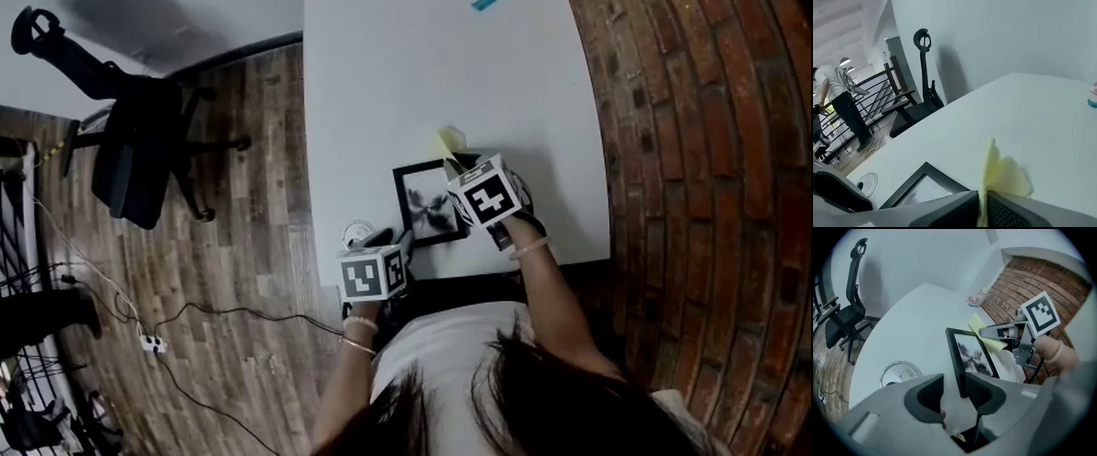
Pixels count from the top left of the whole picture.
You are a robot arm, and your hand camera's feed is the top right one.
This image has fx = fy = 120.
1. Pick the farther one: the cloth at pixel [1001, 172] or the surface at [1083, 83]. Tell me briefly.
Farther: the surface at [1083, 83]
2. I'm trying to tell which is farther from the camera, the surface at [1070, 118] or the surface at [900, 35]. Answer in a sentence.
The surface at [900, 35] is further.
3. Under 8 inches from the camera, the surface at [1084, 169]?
yes
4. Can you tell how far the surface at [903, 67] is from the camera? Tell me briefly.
Roughly 127.0 inches from the viewpoint.
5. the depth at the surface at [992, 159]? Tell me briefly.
About 4.2 inches.
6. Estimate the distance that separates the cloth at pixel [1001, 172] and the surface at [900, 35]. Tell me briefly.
Approximately 94.4 inches.
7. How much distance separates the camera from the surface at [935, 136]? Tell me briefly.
Roughly 9.6 inches.
